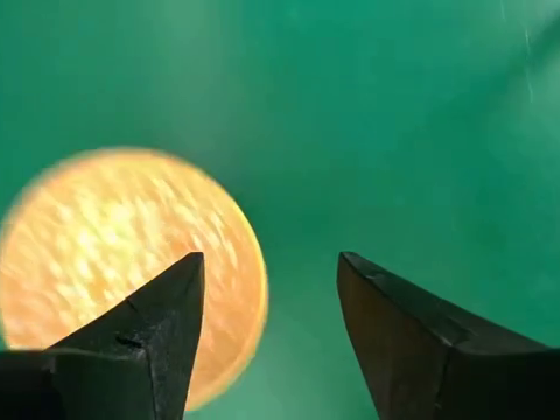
Query: Say which is more distant from the camera: the surface at column 541, row 177 or the surface at column 340, row 287.
(A) the surface at column 541, row 177 (B) the surface at column 340, row 287
Result: A
Query: please estimate depth for the surface at column 480, row 193
(A) 3 cm (B) 6 cm (C) 12 cm (D) 24 cm
Result: D
Query: Estimate the distance from the camera to the surface at column 210, row 58.
(A) 70 cm (B) 40 cm (C) 23 cm (D) 13 cm
Result: C
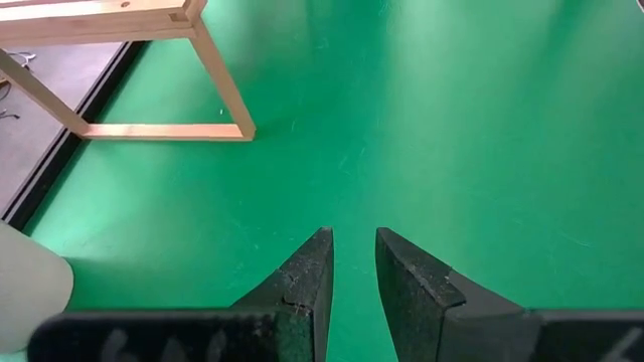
Query: Say which is more distant from the camera: the surface at column 249, row 127 or the surface at column 609, row 236.
(A) the surface at column 249, row 127 (B) the surface at column 609, row 236
Result: A
Query: please estimate depth for the surface at column 585, row 140
(A) 309 cm (B) 32 cm (C) 145 cm (D) 68 cm
Result: B
Query: Estimate the distance from the camera to the surface at column 584, row 201.
(A) 29 cm (B) 63 cm
Result: A
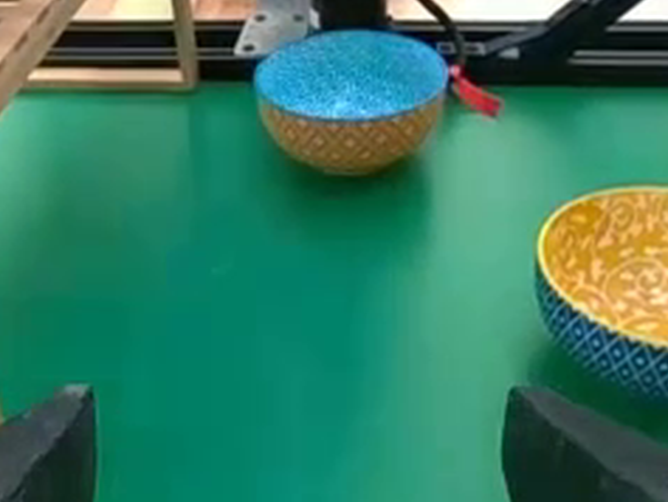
Query: Say which is more distant from the camera: the surface at column 641, row 478 or the surface at column 4, row 229.
(A) the surface at column 4, row 229 (B) the surface at column 641, row 478
Result: A
Query: please estimate depth for the surface at column 325, row 322
(A) 48 cm (B) 24 cm (C) 189 cm (D) 95 cm
Result: A
Query: Estimate the distance from the camera to the surface at column 362, row 418.
(A) 9 cm (B) 42 cm (C) 25 cm (D) 15 cm
Result: B
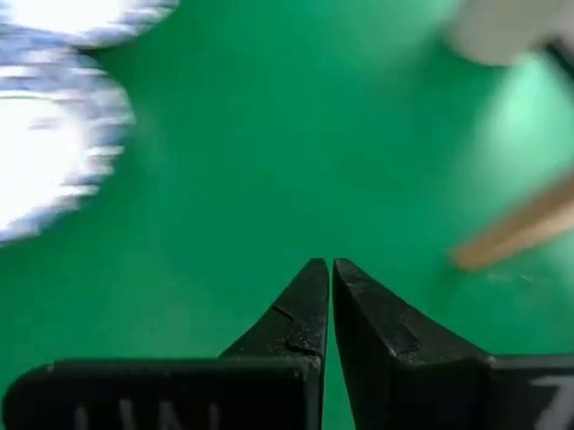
Query: Say which is more distant from the camera: the surface at column 257, row 266 or the surface at column 382, row 63.
(A) the surface at column 257, row 266 (B) the surface at column 382, row 63
Result: B
Query: please estimate depth for the surface at column 240, row 352
(A) 6 cm (B) 13 cm (C) 3 cm (D) 1 cm
Result: A
Query: Estimate the distance from the camera to the surface at column 392, row 243.
(A) 32 cm (B) 16 cm (C) 66 cm
Result: A
